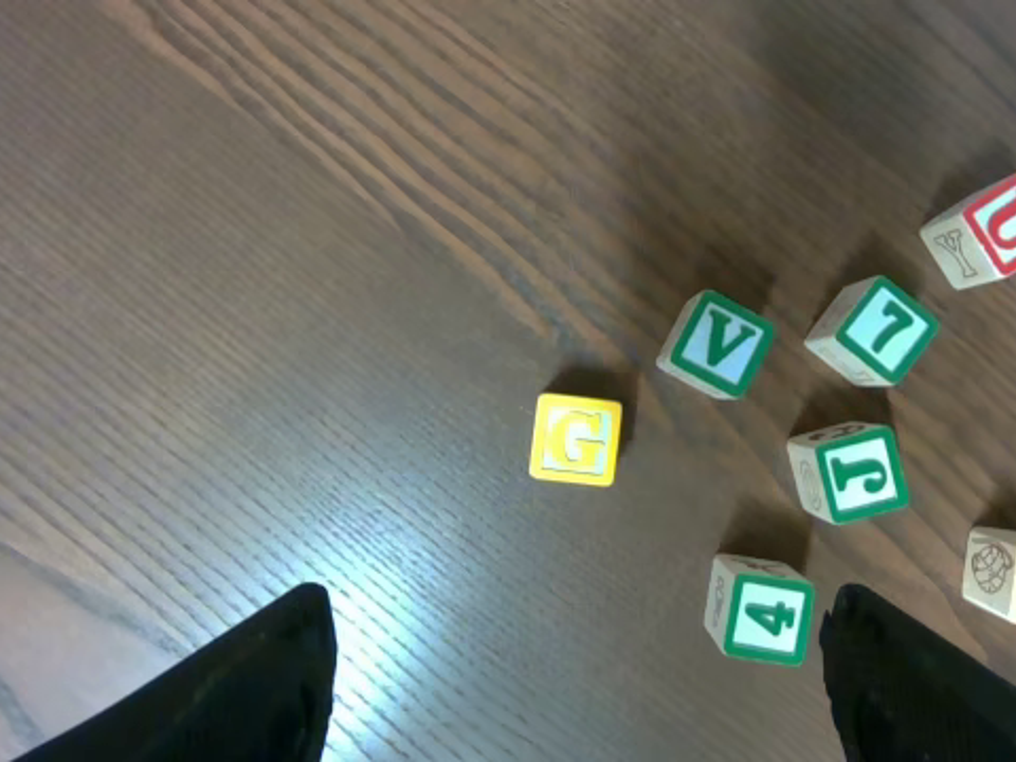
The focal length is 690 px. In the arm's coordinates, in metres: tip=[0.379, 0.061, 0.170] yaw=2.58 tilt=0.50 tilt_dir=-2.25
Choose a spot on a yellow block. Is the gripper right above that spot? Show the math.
Yellow block: pixel (576, 434)
Going straight down, the gripper lands at: (541, 484)
Offset right in the picture ≈ 0.012 m
Offset up in the picture ≈ 0.020 m
Picture right, in the arm's axes = (cos(yaw), sin(yaw)) = (cos(2.58), sin(2.58)) = (-0.846, 0.533)
Picture up, in the arm's axes = (-sin(yaw), cos(yaw)) = (-0.533, -0.846)
Move = offset right * picture right + offset up * picture up = 0.012 * (-0.846, 0.533) + 0.020 * (-0.533, -0.846) = (-0.021, -0.011) m
Goal = tip + move = (0.379, 0.061) + (-0.021, -0.011) = (0.358, 0.050) m
Distance to move = sqrt((-0.021)^2 + (-0.011)^2) = 0.024 m
Lined up (within 0.02 m)? 0.024 >= 0.02, so no
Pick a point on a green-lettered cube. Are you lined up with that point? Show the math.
Green-lettered cube: pixel (760, 600)
Going straight down, the gripper lands at: (541, 484)
Offset right in the picture ≈ 0.078 m
Offset up in the picture ≈ -0.038 m
Picture right, in the arm's axes = (cos(yaw), sin(yaw)) = (cos(2.58), sin(2.58)) = (-0.846, 0.533)
Picture up, in the arm's axes = (-sin(yaw), cos(yaw)) = (-0.533, -0.846)
Move = offset right * picture right + offset up * picture up = 0.078 * (-0.846, 0.533) + (-0.038) * (-0.533, -0.846) = (-0.046, 0.074) m
Goal = tip + move = (0.379, 0.061) + (-0.046, 0.074) = (0.333, 0.135) m
Distance to move = sqrt((-0.046)^2 + 0.074^2) = 0.087 m
Lined up (within 0.02 m)? 0.087 >= 0.02, so no
